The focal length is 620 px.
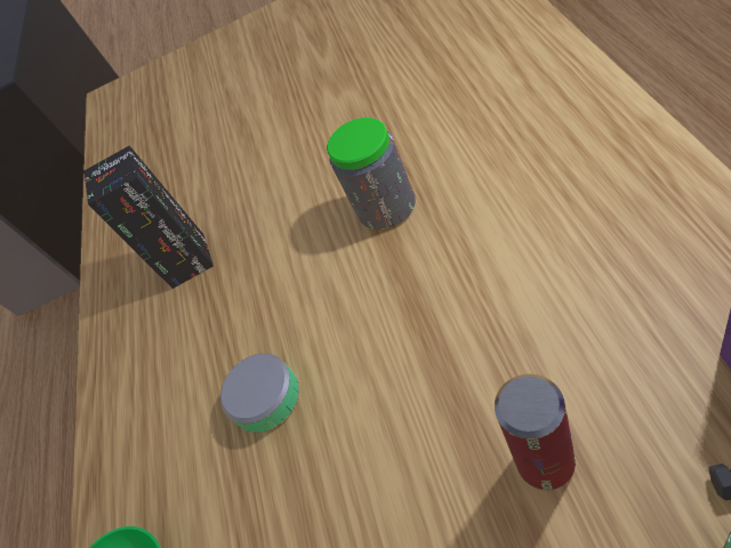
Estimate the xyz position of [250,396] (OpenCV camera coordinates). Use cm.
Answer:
(-12.6, 13.5, 68.4)

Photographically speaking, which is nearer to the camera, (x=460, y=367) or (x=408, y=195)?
(x=460, y=367)

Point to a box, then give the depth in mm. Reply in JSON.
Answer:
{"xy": [146, 217], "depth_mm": 780}

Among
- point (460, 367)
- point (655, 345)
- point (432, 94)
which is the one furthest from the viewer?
point (432, 94)

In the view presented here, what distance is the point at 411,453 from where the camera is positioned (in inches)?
24.57

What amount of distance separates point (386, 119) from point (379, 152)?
24.0 cm

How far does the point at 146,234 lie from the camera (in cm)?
79.7

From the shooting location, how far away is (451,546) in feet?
1.84

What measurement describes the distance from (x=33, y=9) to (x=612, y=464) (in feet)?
6.19

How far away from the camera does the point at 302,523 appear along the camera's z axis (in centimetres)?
61.9

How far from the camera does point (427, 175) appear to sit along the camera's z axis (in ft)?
2.77

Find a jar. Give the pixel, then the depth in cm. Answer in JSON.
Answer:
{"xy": [371, 172], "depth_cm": 72.7}

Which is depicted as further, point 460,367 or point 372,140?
point 372,140

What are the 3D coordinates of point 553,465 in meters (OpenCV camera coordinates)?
(0.154, 0.157, 0.512)

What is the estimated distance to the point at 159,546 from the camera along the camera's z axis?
0.63 m

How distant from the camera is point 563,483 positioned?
553 millimetres

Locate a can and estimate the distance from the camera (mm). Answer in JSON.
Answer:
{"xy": [536, 430], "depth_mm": 462}

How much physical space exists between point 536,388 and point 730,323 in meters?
0.19

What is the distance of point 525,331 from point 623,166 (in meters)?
0.25

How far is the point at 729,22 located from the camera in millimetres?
2140
